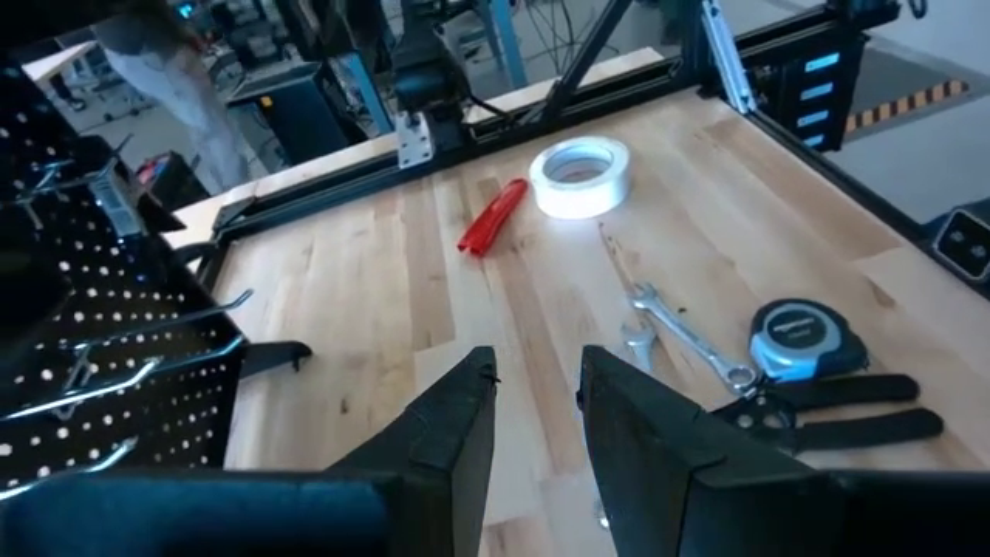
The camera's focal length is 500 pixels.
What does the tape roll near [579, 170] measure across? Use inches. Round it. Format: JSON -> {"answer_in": 4}
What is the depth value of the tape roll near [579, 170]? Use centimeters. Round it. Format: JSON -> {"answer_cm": 61}
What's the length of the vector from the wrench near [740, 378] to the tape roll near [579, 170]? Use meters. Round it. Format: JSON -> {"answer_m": 0.32}
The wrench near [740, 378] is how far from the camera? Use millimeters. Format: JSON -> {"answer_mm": 375}
